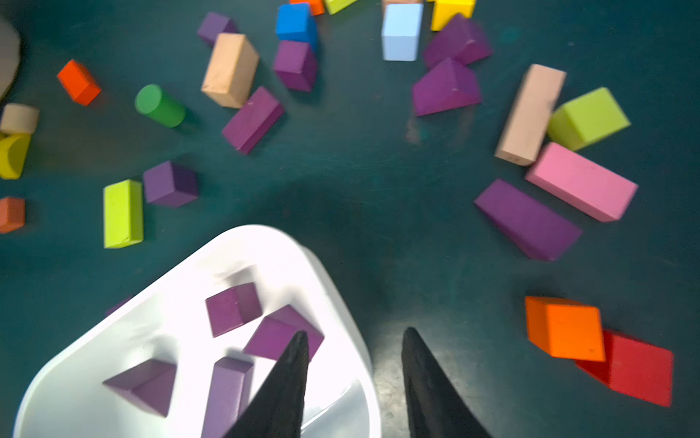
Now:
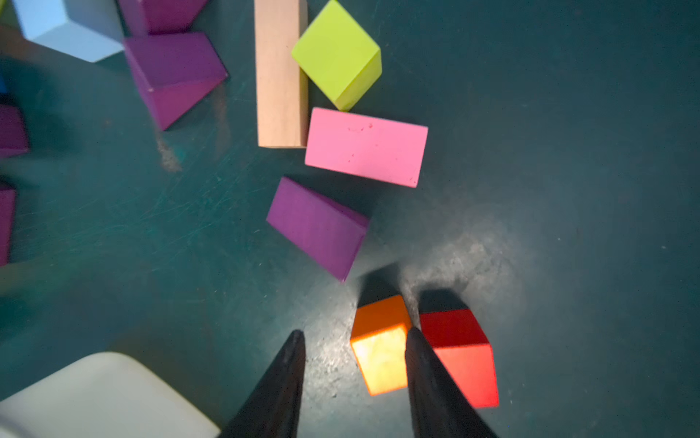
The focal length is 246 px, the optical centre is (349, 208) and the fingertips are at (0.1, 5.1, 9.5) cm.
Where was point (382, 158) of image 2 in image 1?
[595, 191]
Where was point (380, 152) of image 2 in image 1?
[595, 187]
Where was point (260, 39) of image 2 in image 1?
[527, 90]
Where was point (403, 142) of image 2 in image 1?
[614, 188]
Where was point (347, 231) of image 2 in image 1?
[562, 227]
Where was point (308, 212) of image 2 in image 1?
[523, 208]
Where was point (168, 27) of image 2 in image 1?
[461, 60]
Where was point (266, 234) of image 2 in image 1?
[467, 212]
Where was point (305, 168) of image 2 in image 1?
[517, 179]
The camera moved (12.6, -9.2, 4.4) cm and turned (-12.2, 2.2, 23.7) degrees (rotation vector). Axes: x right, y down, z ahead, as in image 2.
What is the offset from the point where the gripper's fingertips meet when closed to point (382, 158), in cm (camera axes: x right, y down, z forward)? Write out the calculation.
Match in image 1: (595, 191)
Lens distortion: small
Corrected for the turn = (595, 191) rotated by (12.2, -2.2, -23.7) degrees = (557, 38)
Disparity in x = 557 - 382 = 175 px
Pixels from centre = 557 - 349 = 208 px
Depth = (focal length * move right - pixels from centre * move ahead) / disparity = (246 * 12.6 - 208 * 4.4) / 175 = (3099.6 - 915.2) / 175 = 2184.4 / 175 = 12.5 cm
Right of the camera = (x - centre x) * depth / focal length = (382 - 349) * 12.5 / 246 = 1.7 cm
Down from the camera = (y - centre y) * depth / focal length = (158 - 208) * 12.5 / 246 = -2.5 cm
From the fingertips = (right, down, depth) - fingertips = (1.7, -2.5, 12.5) - (0.1, 5.1, 9.5) = (1.6, -7.6, 3.0) cm
Between the fingers? no
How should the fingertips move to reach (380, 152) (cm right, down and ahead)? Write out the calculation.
Match in image 1: (595, 187)
Lens distortion: small
Corrected for the turn = (595, 187) rotated by (12.2, -2.2, -23.7) degrees = (556, 33)
Disparity in x = 556 - 380 = 176 px
Pixels from centre = 556 - 349 = 207 px
Depth = (focal length * move right - pixels from centre * move ahead) / disparity = (246 * 12.6 - 207 * 4.4) / 176 = (3099.6 - 910.8) / 176 = 2188.8 / 176 = 12.4 cm
Right of the camera: about 1.6 cm
Down from the camera: about -2.6 cm
From the fingertips = (right, down, depth) - fingertips = (1.6, -2.6, 12.4) - (0.1, 5.1, 9.5) = (1.5, -7.7, 2.9) cm
Between the fingers? no
